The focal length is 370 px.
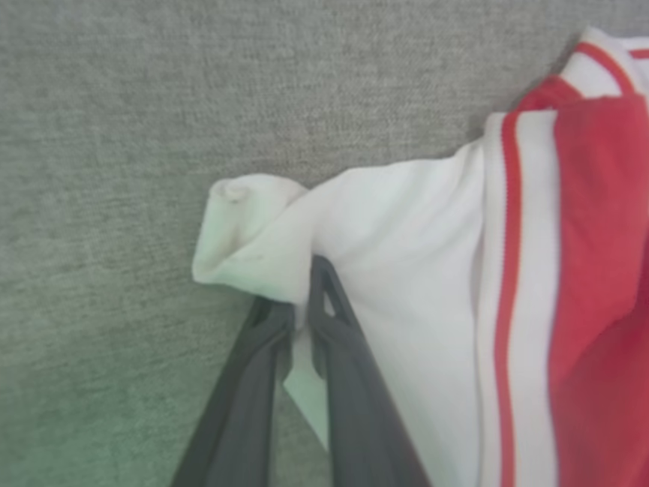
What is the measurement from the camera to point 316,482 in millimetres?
105

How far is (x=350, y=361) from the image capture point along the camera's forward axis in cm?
7.0

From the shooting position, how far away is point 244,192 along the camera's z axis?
0.280 ft

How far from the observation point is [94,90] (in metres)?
0.078

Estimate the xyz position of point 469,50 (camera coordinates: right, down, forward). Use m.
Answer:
(0.039, -0.052, 0.097)

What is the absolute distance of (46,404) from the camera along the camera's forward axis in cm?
8.3

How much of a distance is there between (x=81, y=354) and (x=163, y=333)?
1.9 cm

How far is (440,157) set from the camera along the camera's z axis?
3.91 inches

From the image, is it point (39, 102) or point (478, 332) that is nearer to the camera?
point (39, 102)

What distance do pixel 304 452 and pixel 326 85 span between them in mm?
98

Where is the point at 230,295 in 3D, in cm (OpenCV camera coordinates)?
(-2.3, 1.3, 9.0)

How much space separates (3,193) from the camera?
0.248ft

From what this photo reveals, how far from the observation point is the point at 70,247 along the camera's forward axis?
3.15 inches

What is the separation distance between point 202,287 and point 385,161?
0.182 ft

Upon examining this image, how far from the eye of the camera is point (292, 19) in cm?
8.6

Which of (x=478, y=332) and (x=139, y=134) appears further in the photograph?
(x=478, y=332)

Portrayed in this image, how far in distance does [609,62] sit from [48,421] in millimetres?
176

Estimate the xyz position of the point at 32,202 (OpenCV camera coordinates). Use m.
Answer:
(-0.063, -0.009, 0.077)

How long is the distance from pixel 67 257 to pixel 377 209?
74 mm

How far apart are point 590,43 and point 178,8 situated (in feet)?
0.365
